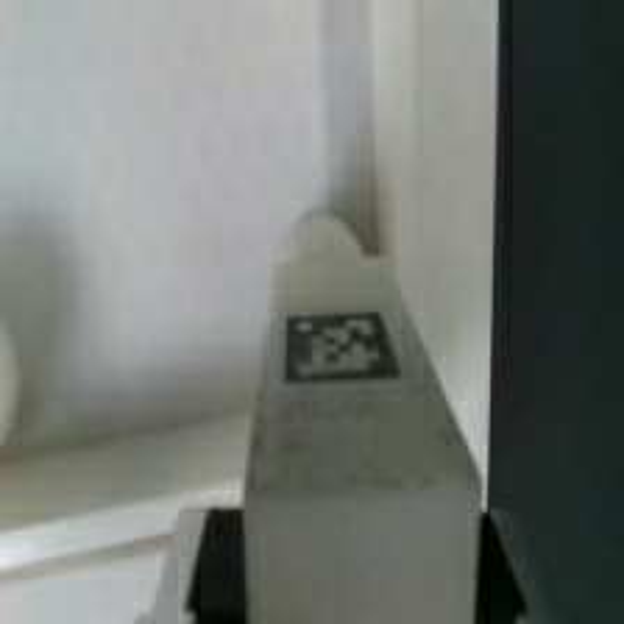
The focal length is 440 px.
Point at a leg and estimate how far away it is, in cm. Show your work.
Pixel: (346, 419)
Endpoints: (254, 419), (455, 419)
Apparent size = 455 - 254 = 201 px
Actual size ~ 3.2 cm
Depth = focal length * actual size / apparent size = 440 * 3.2 / 201 = 7.0 cm
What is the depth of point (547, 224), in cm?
14.8
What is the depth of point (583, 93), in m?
0.142
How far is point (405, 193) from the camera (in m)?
0.115
